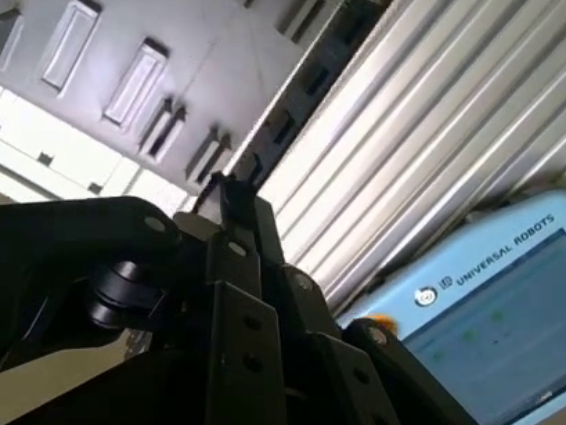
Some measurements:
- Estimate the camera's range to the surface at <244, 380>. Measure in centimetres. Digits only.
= 7.7
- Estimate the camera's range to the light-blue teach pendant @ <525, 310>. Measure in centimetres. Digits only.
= 44.8
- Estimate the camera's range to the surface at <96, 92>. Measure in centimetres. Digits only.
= 34.4
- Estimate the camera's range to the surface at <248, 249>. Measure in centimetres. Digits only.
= 12.4
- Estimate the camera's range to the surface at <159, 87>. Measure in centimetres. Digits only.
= 35.0
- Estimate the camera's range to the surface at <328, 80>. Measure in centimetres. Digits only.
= 15.5
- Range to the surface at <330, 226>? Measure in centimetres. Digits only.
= 42.4
